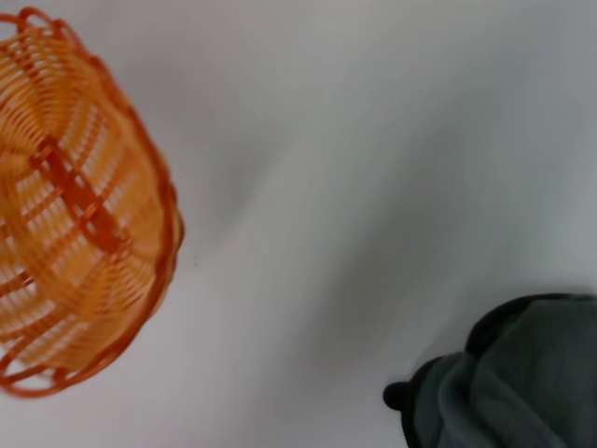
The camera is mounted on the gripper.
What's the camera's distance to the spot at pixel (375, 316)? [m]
0.354m.
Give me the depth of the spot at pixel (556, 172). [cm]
Roughly 33.9cm.
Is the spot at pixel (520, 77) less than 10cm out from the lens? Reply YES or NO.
NO
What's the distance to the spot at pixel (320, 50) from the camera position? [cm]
37.4cm or so.
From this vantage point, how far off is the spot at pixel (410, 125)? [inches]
About 14.1in.
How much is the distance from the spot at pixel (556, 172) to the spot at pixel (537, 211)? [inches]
1.0in
